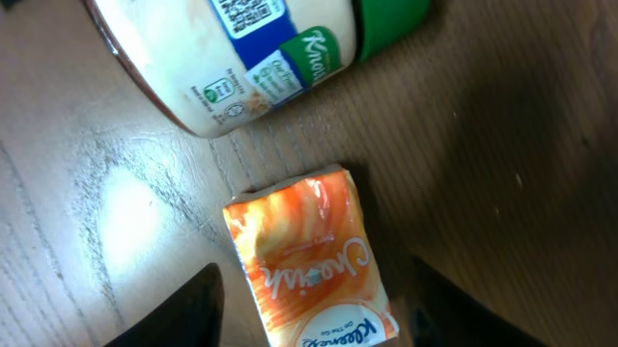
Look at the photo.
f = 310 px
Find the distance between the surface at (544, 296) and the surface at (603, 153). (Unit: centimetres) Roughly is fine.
7 cm
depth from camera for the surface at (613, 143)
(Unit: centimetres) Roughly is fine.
15 cm
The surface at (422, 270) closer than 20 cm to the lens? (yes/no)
yes
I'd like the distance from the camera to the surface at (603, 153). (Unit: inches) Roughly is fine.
6 in
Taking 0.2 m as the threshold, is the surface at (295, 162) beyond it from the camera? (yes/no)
no
